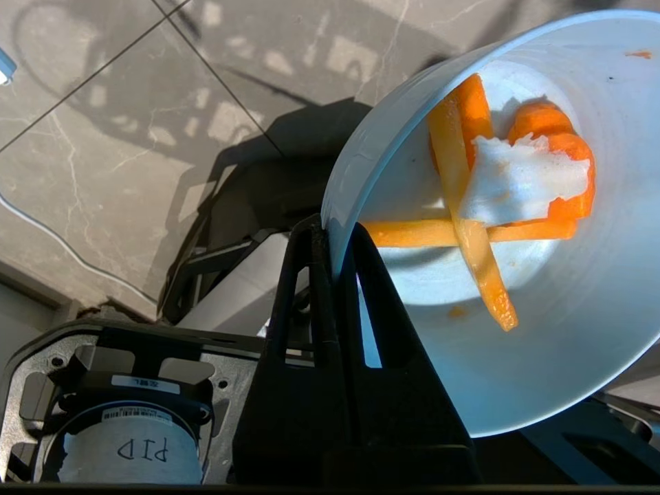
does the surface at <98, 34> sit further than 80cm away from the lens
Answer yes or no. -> no
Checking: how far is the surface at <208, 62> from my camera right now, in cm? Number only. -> 59.1
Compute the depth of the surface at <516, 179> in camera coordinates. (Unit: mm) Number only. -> 126
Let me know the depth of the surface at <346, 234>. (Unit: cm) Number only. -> 9.6
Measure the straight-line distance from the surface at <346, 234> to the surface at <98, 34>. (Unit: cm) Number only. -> 60.3
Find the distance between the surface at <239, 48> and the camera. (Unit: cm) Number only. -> 58.2
